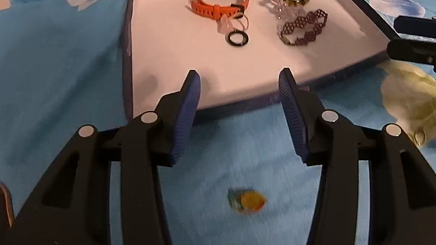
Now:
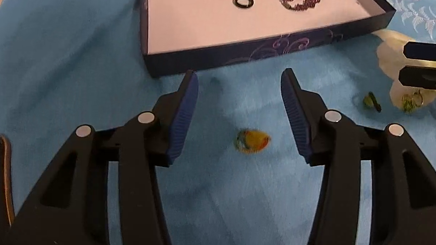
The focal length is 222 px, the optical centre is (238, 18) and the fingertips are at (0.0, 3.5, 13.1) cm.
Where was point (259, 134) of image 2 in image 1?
[255, 195]
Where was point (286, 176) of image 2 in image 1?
[283, 231]
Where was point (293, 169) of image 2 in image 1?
[290, 224]
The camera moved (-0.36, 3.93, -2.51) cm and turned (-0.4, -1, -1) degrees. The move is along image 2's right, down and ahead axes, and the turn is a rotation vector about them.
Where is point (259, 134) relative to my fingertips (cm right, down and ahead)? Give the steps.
Same point in image 1: (255, 195)
Lens distortion: too large to triangulate
Depth by eye ≈ 14.4 cm
Right of the camera ≈ 1.5 cm
Down from the camera ≈ 8.3 cm
From the fingertips = (right, down, depth) - fingertips = (1.5, 8.3, 14.4) - (0.0, 3.5, 13.1) = (1.5, 4.8, 1.3) cm
Between the fingers? no
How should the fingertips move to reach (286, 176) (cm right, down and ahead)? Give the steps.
Same point in image 1: (283, 231)
Lens distortion: too large to triangulate
Depth by eye ≈ 12.4 cm
Right of the camera ≈ 3.4 cm
Down from the camera ≈ 11.1 cm
From the fingertips = (right, down, depth) - fingertips = (3.4, 11.1, 12.4) - (0.0, 3.5, 13.1) = (3.4, 7.6, -0.7) cm
Between the fingers? no
